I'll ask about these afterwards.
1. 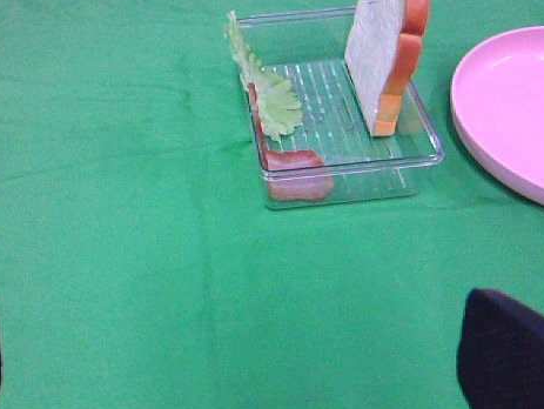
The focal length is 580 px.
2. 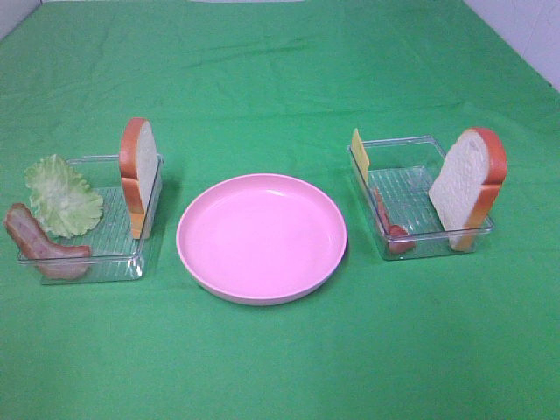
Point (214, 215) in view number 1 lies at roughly 441 mm from the camera.
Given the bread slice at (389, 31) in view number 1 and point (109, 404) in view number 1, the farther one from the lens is the bread slice at (389, 31) in view number 1.
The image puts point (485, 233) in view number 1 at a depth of 439 mm.
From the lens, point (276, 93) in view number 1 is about 514 mm away.
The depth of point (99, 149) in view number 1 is 478 mm.
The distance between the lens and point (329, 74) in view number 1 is 544 mm.
